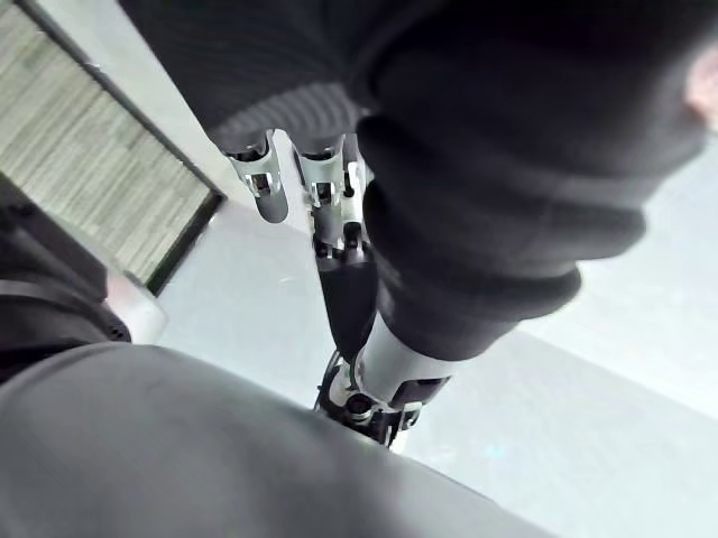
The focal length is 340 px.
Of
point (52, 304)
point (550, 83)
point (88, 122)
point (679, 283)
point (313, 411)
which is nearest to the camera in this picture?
point (550, 83)

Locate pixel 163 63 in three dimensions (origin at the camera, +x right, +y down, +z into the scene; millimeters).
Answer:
(-45, -47, 74)

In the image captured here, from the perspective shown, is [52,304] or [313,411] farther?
[52,304]

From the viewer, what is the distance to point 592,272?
0.526 metres

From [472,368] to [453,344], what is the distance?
2.661 ft

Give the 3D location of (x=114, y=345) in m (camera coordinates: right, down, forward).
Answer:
(-0.098, 0.025, 0.130)

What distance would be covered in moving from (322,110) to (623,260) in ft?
1.726

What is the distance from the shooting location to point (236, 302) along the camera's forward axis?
93.5 cm

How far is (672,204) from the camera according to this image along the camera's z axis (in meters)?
0.333

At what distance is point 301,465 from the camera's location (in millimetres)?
98

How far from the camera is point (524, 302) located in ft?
0.221

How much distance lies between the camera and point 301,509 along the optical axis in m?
0.087

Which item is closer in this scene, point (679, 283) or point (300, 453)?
point (300, 453)

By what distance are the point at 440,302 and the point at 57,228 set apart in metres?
0.270

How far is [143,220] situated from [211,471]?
1.029 meters

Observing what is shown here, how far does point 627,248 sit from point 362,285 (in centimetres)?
11.1

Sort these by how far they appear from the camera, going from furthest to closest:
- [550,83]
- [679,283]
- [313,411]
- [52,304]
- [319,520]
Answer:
1. [679,283]
2. [52,304]
3. [313,411]
4. [319,520]
5. [550,83]

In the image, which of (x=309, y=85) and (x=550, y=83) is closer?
(x=550, y=83)

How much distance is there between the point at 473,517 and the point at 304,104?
4.99 inches

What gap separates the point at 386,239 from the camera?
71 mm

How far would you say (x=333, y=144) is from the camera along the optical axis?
0.412 feet

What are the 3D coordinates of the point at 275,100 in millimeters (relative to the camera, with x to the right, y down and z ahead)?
(-19, -37, 71)

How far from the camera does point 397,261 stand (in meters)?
0.072
